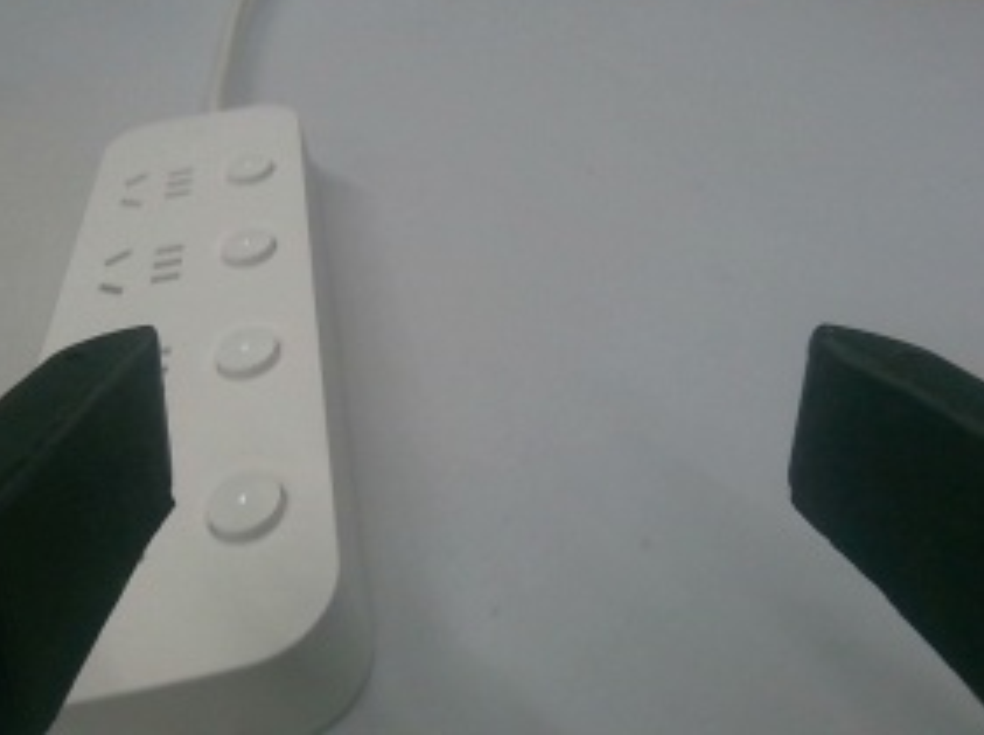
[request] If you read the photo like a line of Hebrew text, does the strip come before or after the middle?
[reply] after
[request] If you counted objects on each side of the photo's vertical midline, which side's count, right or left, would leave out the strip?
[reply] right
